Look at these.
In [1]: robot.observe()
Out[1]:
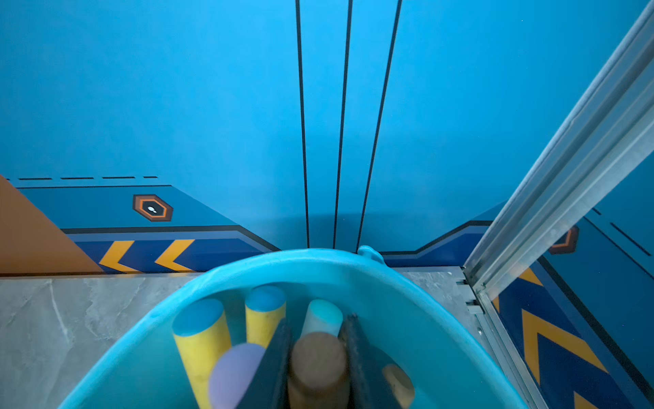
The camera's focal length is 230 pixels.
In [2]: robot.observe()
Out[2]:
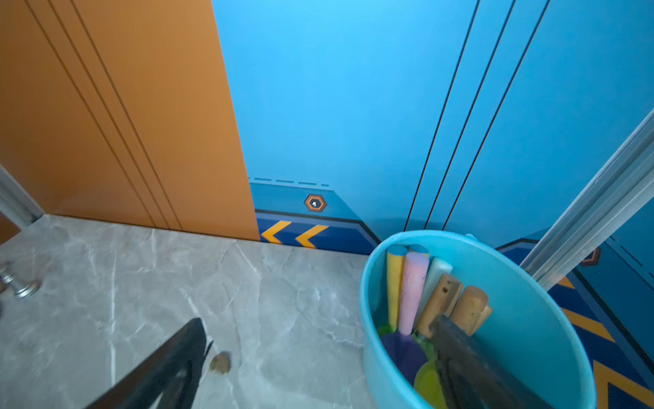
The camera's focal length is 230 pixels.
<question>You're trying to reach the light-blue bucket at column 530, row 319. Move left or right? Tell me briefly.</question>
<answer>Should be right.</answer>
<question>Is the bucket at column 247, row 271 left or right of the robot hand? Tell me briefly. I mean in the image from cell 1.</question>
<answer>Left.</answer>
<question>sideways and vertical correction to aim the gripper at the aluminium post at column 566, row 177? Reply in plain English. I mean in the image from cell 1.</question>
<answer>Needs 24.6 cm right and 0.4 cm up to point at the aluminium post at column 566, row 177.</answer>
